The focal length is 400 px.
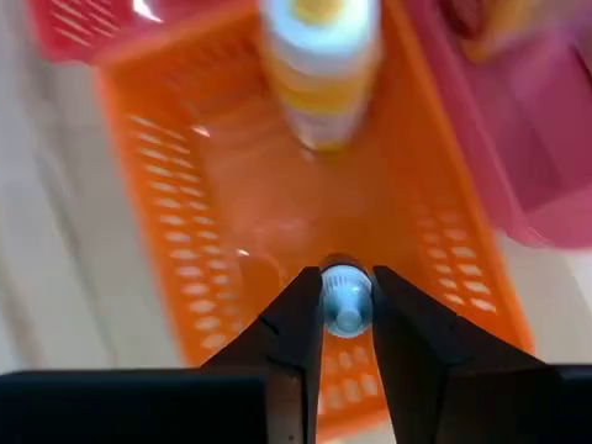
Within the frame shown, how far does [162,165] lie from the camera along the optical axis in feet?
0.543

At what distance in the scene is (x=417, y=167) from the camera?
0.527 feet

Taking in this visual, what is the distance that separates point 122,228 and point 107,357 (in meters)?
0.063

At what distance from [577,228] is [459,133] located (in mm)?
59

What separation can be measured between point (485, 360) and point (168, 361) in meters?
0.170

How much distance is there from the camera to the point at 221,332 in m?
0.166

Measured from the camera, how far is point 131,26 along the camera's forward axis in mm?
204

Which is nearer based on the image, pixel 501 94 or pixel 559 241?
pixel 559 241

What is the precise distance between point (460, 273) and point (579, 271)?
0.074 meters

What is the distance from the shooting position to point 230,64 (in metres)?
0.171

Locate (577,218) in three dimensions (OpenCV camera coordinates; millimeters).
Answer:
(124, -1, 169)

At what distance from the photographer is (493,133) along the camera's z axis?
0.188m

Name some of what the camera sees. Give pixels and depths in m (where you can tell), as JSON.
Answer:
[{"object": "orange basket", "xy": [170, 247], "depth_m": 0.155}, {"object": "small yellow bottle", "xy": [318, 68]}, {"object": "tiny bottle", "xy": [347, 300], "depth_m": 0.097}]

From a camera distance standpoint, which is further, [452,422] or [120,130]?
[120,130]

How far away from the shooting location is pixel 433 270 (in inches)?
7.02

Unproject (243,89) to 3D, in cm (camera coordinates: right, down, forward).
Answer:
(-2.4, -6.2, 19.0)

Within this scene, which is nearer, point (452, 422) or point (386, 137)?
point (452, 422)

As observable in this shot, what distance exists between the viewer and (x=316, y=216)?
0.633 feet
